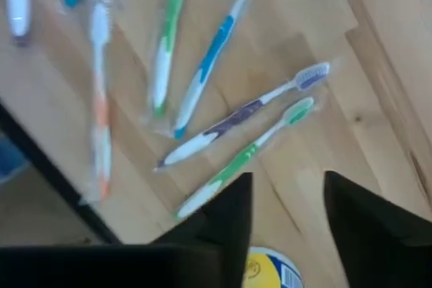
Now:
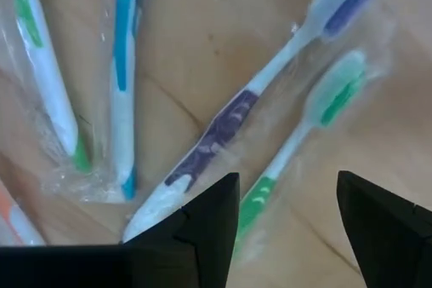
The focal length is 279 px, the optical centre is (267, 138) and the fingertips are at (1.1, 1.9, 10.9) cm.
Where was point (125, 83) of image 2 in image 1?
[203, 80]
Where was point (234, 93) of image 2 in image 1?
[252, 98]
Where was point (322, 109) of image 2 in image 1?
[291, 117]
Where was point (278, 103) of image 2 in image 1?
[271, 110]
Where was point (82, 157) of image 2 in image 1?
[161, 111]
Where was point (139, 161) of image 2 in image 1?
[190, 121]
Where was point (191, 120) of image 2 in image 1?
[225, 104]
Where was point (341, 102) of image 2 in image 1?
[299, 117]
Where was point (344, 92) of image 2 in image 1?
[301, 113]
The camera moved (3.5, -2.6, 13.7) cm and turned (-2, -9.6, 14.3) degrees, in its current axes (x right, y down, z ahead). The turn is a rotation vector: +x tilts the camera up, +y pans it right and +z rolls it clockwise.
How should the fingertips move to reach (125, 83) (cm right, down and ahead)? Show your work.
Same point in image 1: (203, 80)
Lens distortion: small
Corrected for the turn = (203, 80) rotated by (2, 9.6, -14.3) degrees = (237, 83)
Shift in x = 237 - 125 = 112 px
Pixels from centre = 237 - 267 = -30 px
Depth = (focal length * move right - pixels from centre * move ahead) / shift = (279 * 3.5 - (-30) * 13.7) / 112 = (976.5 - (-411)) / 112 = 1387.5 / 112 = 12.4 cm
Right of the camera = (x - centre x) * depth / focal length = (125 - 267) * 12.4 / 279 = -6.3 cm
Down from the camera = (y - centre y) * depth / focal length = (83 - 138) * 12.4 / 279 = -2.4 cm
From the fingertips = (right, down, depth) - fingertips = (-6.3, -2.4, 12.4) - (1.1, 1.9, 10.9) = (-7.4, -4.3, 1.5) cm
If I closed now, would that point be between the fingertips? no
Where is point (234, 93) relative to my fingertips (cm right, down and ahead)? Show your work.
Same point in image 1: (252, 98)
Lens distortion: small
Corrected for the turn = (252, 98) rotated by (2, 9.6, -14.3) degrees = (288, 87)
Shift in x = 288 - 234 = 54 px
Pixels from centre = 288 - 267 = 21 px
Depth = (focal length * move right - pixels from centre * move ahead) / shift = (279 * 3.5 - 21 * 13.7) / 54 = (976.5 - 287.7) / 54 = 688.8 / 54 = 12.8 cm
Right of the camera = (x - centre x) * depth / focal length = (234 - 267) * 12.8 / 279 = -1.5 cm
Down from the camera = (y - centre y) * depth / focal length = (93 - 138) * 12.8 / 279 = -2.1 cm
From the fingertips = (right, down, depth) - fingertips = (-1.5, -2.1, 12.8) - (1.1, 1.9, 10.9) = (-2.6, -4.0, 1.9) cm
If I closed now, would that point be between the fingertips? no
